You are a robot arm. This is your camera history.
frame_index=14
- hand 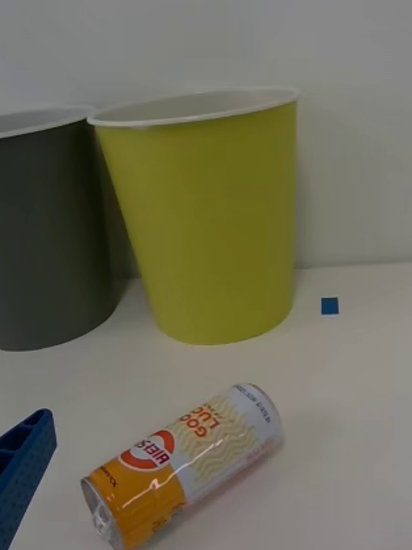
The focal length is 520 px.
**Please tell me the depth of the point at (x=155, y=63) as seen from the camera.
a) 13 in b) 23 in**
b)

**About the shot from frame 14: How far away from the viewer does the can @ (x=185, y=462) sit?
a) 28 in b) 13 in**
b)

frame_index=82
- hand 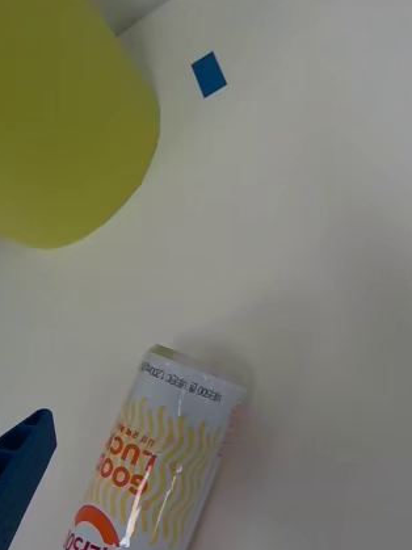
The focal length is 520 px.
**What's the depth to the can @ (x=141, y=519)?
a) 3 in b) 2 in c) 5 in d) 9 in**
d)

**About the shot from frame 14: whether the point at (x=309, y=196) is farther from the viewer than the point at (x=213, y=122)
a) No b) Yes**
b)

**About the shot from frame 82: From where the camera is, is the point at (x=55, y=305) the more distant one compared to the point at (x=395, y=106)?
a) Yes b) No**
a)

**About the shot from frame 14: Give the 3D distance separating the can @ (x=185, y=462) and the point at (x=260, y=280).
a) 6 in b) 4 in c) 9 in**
c)

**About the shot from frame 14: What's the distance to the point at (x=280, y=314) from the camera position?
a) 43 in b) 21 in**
b)

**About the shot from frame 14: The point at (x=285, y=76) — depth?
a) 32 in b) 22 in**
b)

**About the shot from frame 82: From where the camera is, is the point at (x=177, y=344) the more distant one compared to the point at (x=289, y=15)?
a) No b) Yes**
a)

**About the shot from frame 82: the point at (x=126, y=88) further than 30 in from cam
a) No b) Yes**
a)

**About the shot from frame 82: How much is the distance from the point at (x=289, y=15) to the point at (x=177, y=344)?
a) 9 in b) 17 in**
a)

